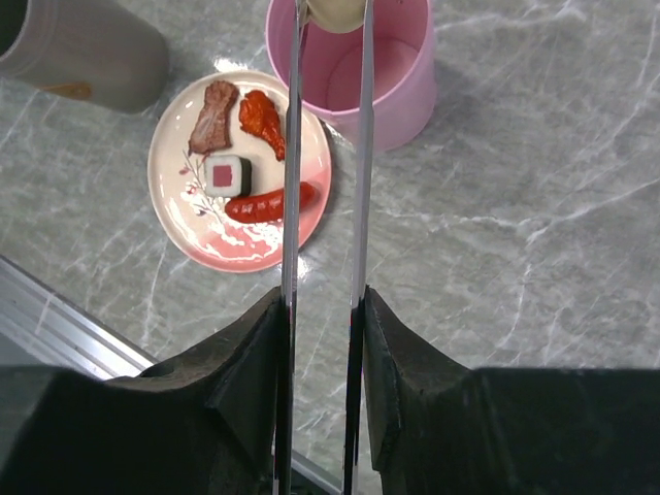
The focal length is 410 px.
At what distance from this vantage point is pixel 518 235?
0.374 metres

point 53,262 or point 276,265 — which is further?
point 53,262

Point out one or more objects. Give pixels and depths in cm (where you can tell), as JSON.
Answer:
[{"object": "red drumstick", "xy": [261, 120], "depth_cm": 39.3}, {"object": "round beige bun", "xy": [335, 10]}, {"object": "plate", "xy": [237, 246], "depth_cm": 43.4}, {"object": "red sausage", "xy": [271, 204], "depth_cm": 39.2}]

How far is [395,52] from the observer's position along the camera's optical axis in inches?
14.86

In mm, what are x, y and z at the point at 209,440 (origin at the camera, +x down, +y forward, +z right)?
(31, 63, -20)

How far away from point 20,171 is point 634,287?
695 millimetres

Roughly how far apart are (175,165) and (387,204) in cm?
23.6

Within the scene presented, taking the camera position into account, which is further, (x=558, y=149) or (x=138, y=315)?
(x=138, y=315)

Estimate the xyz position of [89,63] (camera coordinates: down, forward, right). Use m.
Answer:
(-0.161, 0.355, -0.220)

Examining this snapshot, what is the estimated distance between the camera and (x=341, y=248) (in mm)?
415

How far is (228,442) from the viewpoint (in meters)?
0.073

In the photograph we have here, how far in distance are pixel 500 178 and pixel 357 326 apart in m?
0.297

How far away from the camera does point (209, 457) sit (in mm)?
65

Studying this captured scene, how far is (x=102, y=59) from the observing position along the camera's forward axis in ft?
1.196

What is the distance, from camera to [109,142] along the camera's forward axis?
1.550 feet

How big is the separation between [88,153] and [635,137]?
1.877ft

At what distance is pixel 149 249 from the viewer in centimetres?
47.1

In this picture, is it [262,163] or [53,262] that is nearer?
[262,163]
